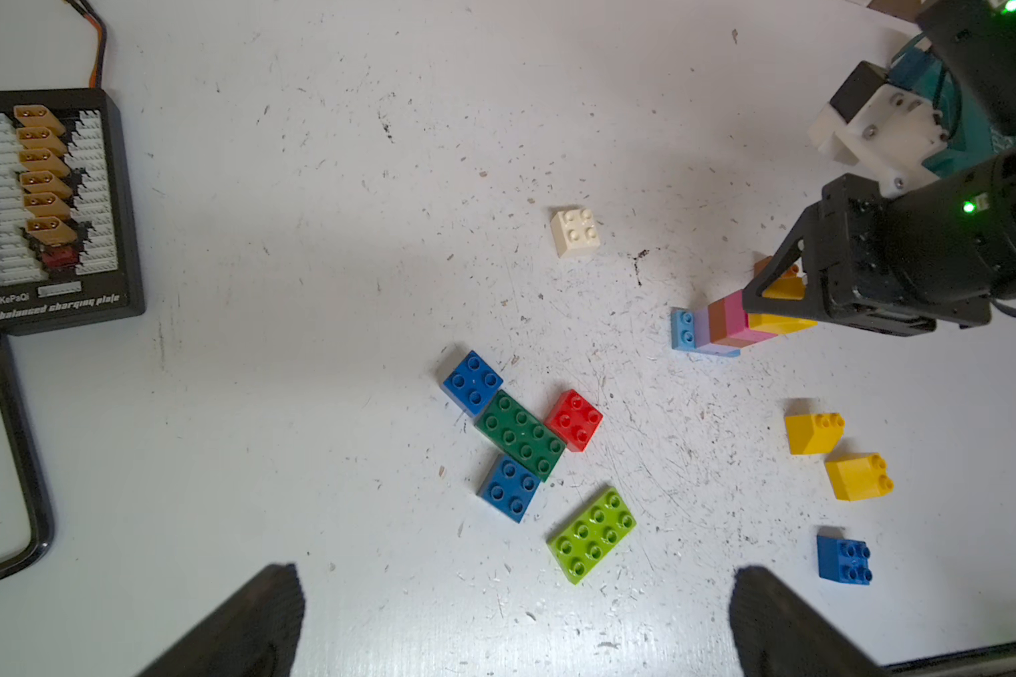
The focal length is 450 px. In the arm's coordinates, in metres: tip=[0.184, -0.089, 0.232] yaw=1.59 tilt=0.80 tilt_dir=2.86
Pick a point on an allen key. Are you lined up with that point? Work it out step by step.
Allen key: at (19, 436)
Going straight down, the gripper lands at: (418, 513)
Error right in the image ~ -0.224 m
Error up in the image ~ 0.043 m
Image right, in the arm's axes = (cos(yaw), sin(yaw)) = (cos(1.59), sin(1.59)) = (-0.019, 1.000)
Image up, in the arm's axes = (-sin(yaw), cos(yaw)) = (-1.000, -0.019)
Move = error right * image right + error up * image up = -0.224 * (-0.019, 1.000) + 0.043 * (-1.000, -0.019) = (-0.039, -0.225) m
Target = tip + move = (0.184, -0.089) + (-0.039, -0.225) = (0.145, -0.314) m
Length of the move = sqrt((-0.039)**2 + (-0.225)**2) = 0.228 m
Lined up (within 0.02 m)? 0.228 >= 0.02, so no
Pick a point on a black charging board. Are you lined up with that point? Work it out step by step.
Black charging board: at (54, 206)
Going straight down, the gripper lands at: (418, 513)
Error right in the image ~ -0.225 m
Error up in the image ~ 0.167 m
Image right, in the arm's axes = (cos(yaw), sin(yaw)) = (cos(1.59), sin(1.59)) = (-0.019, 1.000)
Image up, in the arm's axes = (-sin(yaw), cos(yaw)) = (-1.000, -0.019)
Move = error right * image right + error up * image up = -0.225 * (-0.019, 1.000) + 0.167 * (-1.000, -0.019) = (-0.163, -0.228) m
Target = tip + move = (0.184, -0.089) + (-0.163, -0.228) = (0.021, -0.317) m
Length of the move = sqrt((-0.163)**2 + (-0.228)**2) = 0.280 m
Lined up (within 0.02 m)? 0.280 >= 0.02, so no
